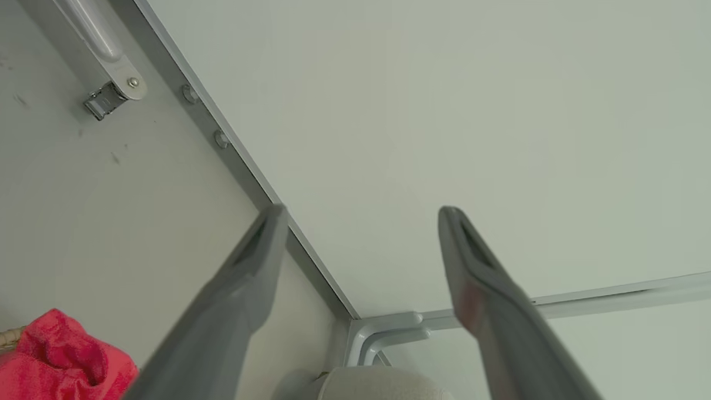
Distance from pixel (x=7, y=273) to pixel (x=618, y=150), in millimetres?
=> Somewhere around 814 mm.
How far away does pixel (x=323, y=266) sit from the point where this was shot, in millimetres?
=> It's roughly 859 mm from the lens.
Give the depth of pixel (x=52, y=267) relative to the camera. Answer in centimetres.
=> About 42.9 cm from the camera.
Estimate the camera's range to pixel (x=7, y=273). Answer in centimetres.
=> Somewhere near 38.7 cm.
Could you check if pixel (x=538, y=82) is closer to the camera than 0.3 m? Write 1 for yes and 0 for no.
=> 0
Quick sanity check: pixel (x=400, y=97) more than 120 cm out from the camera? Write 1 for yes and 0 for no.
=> 0
